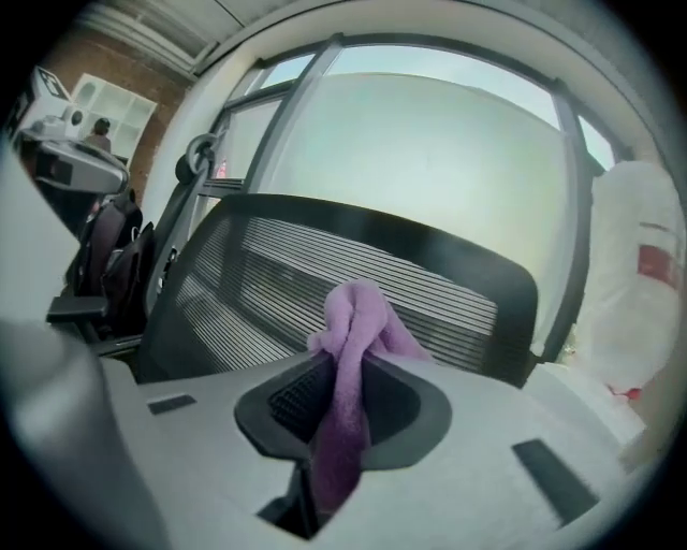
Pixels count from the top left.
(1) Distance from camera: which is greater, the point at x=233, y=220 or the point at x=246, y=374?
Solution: The point at x=233, y=220.
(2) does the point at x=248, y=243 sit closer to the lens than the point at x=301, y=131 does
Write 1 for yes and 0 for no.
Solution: 1
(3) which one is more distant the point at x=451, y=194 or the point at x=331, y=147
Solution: The point at x=331, y=147.
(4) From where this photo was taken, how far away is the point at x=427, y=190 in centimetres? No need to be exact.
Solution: ~60 cm.
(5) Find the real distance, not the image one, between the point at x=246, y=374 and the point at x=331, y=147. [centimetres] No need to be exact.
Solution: ~94 cm.
